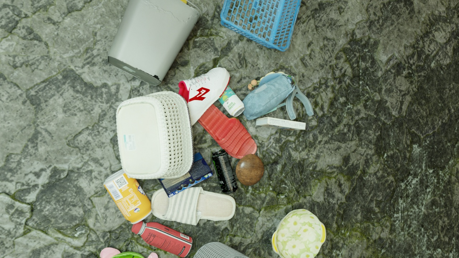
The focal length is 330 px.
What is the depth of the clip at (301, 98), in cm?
118.3
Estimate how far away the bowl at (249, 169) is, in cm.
108.0
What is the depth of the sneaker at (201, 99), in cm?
99.1
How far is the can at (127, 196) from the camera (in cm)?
91.3
